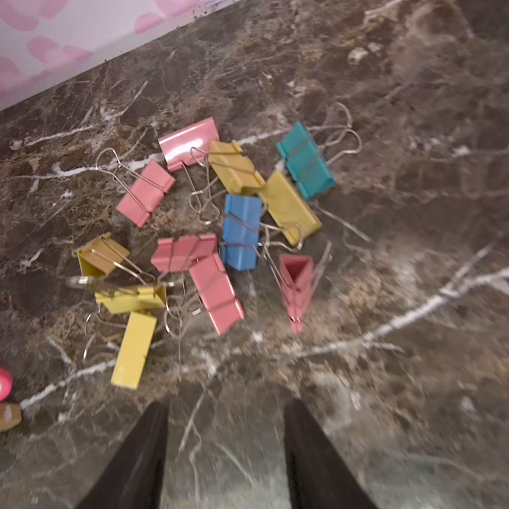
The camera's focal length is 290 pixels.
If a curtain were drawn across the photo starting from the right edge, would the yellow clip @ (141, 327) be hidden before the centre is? no
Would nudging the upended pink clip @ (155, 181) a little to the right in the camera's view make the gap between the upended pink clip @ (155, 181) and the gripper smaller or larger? smaller
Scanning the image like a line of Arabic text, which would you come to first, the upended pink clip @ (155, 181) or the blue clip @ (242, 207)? the blue clip
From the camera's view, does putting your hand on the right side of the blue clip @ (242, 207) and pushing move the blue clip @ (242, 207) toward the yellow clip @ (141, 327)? yes
